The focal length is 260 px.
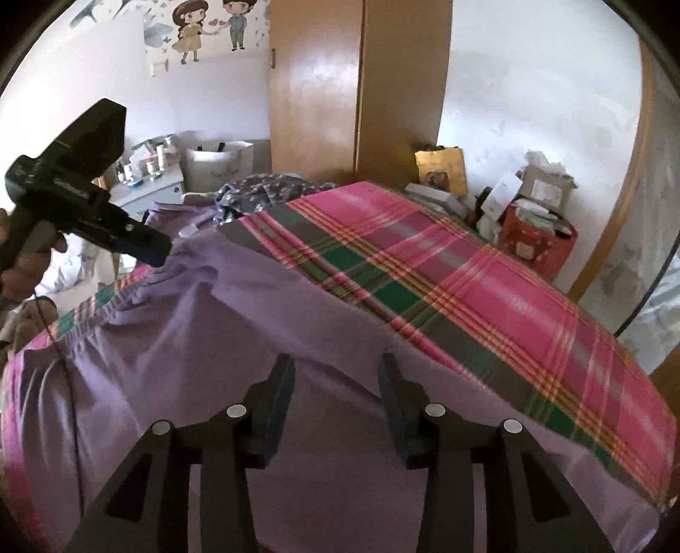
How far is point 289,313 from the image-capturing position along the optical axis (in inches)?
7.78

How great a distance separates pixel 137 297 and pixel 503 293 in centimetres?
39.8

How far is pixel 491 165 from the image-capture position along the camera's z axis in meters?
0.973

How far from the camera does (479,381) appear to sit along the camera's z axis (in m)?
0.184

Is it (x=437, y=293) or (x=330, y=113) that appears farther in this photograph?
(x=330, y=113)

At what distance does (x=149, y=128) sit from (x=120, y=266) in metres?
1.103

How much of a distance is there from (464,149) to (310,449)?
137.9 centimetres

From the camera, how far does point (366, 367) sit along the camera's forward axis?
17.1cm

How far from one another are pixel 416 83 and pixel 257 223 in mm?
1070

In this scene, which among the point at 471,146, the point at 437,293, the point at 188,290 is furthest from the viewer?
the point at 471,146

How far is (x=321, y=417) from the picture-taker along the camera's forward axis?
162mm

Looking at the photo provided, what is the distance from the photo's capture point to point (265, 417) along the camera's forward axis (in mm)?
73

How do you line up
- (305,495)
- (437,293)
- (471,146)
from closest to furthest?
1. (305,495)
2. (437,293)
3. (471,146)

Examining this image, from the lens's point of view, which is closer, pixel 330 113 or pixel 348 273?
pixel 348 273

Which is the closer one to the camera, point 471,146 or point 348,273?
point 348,273

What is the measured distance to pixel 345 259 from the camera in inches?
11.24

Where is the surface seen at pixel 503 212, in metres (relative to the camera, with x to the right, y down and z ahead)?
(0.681, -0.331, 0.899)

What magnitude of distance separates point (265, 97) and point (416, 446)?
174.5 centimetres

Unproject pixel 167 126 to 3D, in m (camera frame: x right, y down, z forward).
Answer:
(-0.945, -0.912, 0.992)

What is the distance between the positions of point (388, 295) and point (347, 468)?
16.0cm

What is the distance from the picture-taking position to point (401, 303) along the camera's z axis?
9.53 inches

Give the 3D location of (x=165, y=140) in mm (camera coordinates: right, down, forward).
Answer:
(-920, -809, 990)

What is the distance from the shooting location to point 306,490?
0.126 m
